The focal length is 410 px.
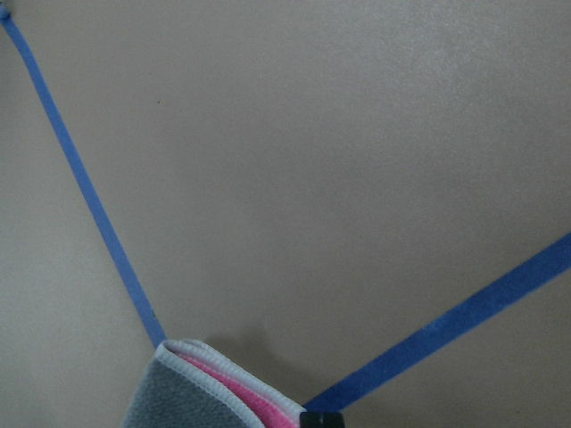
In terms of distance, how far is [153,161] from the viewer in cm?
23.9

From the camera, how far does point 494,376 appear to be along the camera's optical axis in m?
0.15

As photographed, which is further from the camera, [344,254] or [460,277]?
[344,254]

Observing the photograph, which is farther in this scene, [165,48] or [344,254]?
[165,48]

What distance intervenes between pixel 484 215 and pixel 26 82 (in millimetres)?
318

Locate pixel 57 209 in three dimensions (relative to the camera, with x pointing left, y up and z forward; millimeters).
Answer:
(151, 2, 272)

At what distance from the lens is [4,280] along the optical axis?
28.8 cm

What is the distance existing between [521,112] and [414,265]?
0.237 feet

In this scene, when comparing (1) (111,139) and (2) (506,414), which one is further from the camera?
(1) (111,139)

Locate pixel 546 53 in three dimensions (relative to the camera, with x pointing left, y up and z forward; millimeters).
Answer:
(-100, 61, 157)

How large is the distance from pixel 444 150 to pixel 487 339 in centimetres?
7.6

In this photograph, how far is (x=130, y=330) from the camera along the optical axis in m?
0.23

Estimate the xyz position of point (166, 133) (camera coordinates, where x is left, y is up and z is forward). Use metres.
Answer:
(0.069, 0.046, 0.237)

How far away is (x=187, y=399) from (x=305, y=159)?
4.82 inches

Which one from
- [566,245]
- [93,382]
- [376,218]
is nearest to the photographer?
[566,245]

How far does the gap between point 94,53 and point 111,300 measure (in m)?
0.16

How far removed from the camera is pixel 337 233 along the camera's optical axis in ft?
0.61

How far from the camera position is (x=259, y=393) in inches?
6.82

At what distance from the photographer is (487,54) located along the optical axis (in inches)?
6.55

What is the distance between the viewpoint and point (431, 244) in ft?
0.55

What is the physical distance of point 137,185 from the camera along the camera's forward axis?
0.24 meters

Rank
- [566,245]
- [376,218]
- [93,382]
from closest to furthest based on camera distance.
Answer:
[566,245], [376,218], [93,382]

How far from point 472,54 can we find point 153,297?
19.6 centimetres
